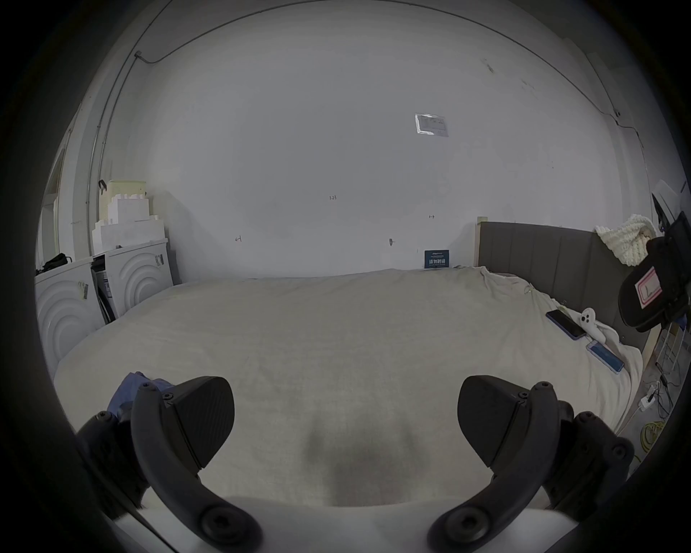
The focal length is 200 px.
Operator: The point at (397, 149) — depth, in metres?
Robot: roughly 1.067 metres
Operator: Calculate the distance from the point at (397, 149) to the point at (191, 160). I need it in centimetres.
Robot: roughly 145.1 centimetres
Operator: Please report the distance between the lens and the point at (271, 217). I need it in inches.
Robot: roughly 46.4 inches
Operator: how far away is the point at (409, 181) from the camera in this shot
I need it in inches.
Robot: roughly 44.0 inches
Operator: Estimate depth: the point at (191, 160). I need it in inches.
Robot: roughly 41.3 inches
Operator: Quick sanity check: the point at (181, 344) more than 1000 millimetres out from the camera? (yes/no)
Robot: no
